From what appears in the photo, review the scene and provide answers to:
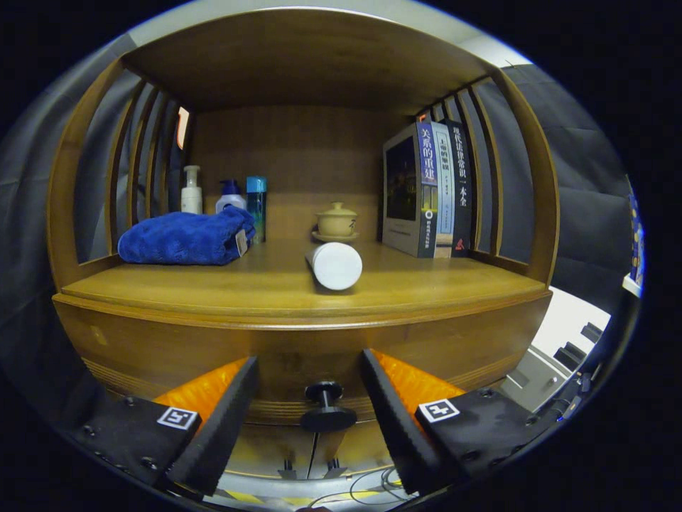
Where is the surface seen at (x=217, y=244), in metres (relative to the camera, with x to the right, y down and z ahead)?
(-0.152, -0.017, 0.260)

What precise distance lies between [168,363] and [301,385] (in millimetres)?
112

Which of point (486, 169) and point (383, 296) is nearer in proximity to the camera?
point (383, 296)

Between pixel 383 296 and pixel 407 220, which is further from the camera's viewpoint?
pixel 407 220

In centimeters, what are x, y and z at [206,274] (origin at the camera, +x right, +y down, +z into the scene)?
(-14.3, 2.2, 21.8)

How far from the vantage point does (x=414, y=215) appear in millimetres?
372

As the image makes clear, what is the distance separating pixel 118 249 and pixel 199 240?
0.145 metres

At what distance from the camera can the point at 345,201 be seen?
0.548m

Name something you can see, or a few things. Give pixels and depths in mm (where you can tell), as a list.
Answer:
- lidded teacup (336, 220): 441 mm
- drawer knob (327, 407)
- countertop (271, 288): 192 mm
- white cylinder (336, 265): 183 mm
- blue towel (185, 238): 248 mm

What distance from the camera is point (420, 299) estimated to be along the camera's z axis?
0.583ft

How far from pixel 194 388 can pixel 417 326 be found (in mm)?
153

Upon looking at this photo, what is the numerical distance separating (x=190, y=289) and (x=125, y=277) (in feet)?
0.367

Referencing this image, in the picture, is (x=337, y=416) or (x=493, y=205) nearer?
(x=337, y=416)

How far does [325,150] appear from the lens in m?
0.517

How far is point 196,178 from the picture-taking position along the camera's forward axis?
428 millimetres

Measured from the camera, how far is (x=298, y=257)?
0.329m

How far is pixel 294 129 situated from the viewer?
0.493 metres

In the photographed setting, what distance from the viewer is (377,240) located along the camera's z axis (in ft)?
1.862
